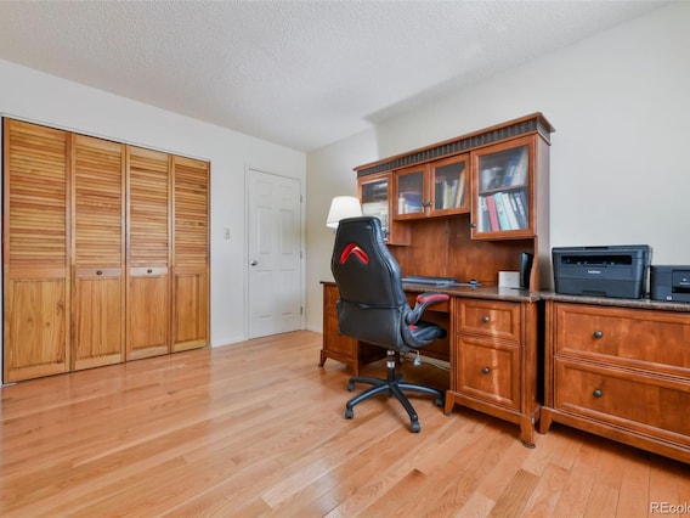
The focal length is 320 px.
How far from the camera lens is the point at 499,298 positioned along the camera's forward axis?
5.80ft

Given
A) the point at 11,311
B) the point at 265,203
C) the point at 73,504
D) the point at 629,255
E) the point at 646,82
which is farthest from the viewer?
the point at 265,203

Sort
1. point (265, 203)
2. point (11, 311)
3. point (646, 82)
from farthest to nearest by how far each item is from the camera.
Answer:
point (265, 203) → point (11, 311) → point (646, 82)

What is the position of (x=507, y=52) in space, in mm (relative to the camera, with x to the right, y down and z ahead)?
(1122, -1429, 2261)

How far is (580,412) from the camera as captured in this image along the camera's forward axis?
1.65 m

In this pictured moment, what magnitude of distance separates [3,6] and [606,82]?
364cm

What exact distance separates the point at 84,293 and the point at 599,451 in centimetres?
371

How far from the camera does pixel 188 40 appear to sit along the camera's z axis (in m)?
2.13

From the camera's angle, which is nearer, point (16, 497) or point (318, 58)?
point (16, 497)

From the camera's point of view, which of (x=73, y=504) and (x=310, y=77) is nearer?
(x=73, y=504)

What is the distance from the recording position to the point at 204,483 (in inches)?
53.5

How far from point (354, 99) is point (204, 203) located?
1.88 meters

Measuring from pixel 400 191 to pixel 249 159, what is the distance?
1977 mm

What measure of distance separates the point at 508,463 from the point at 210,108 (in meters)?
3.55

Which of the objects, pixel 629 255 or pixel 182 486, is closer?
pixel 182 486

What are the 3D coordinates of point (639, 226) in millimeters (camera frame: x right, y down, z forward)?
(1714, -188, 1911)

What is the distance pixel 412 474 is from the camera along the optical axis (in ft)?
4.69

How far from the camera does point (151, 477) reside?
1.39 m

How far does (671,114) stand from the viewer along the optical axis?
72.0 inches

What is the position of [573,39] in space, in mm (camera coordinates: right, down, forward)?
(1486, -1426, 2126)

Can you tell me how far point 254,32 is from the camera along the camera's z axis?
2.05 m

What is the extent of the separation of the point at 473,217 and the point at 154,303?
9.73 ft

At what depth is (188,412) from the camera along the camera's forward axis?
1.98 metres
